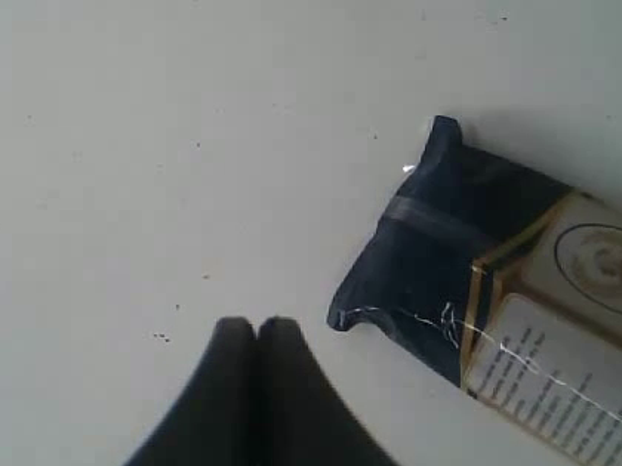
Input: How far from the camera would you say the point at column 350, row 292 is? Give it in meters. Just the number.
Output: 0.304
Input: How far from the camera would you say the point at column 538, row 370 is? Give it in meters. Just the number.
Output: 0.266
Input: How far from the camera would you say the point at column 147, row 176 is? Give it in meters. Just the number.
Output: 0.368
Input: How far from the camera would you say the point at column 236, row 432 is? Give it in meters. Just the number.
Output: 0.084
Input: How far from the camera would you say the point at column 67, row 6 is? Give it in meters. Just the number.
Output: 0.411
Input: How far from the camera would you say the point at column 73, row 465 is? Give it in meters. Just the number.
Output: 0.350
